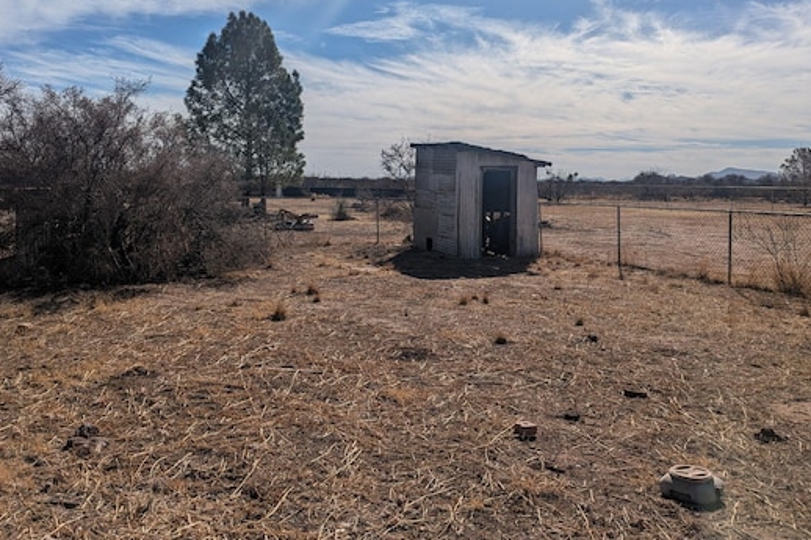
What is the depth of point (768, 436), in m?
4.53
